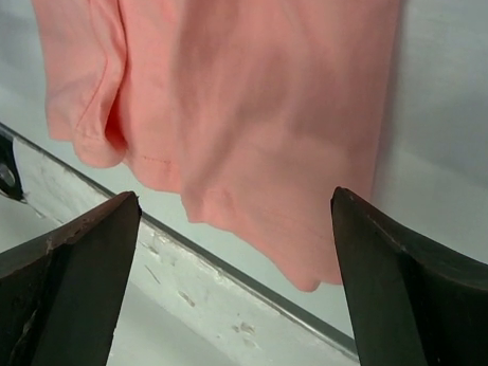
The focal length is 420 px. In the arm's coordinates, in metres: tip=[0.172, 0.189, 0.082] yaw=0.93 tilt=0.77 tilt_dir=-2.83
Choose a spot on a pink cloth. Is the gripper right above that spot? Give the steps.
Pink cloth: at (218, 21)
Going straight down, the gripper lands at: (312, 144)
Gap right in the picture: about -0.050 m
Gap up in the picture: about 0.049 m
Picture right, in the arm's axes = (cos(yaw), sin(yaw)) = (cos(0.93), sin(0.93)) = (0.598, 0.802)
Picture up, in the arm's axes = (-sin(yaw), cos(yaw)) = (-0.802, 0.598)
Move = gap right * picture right + gap up * picture up = -0.050 * (0.598, 0.802) + 0.049 * (-0.802, 0.598) = (-0.069, -0.011) m
Target = tip + move = (0.172, 0.189) + (-0.069, -0.011) = (0.103, 0.178) m
Length of the move = sqrt((-0.069)^2 + (-0.011)^2) = 0.070 m
Lined up (within 0.02 m)? 0.070 >= 0.02, so no
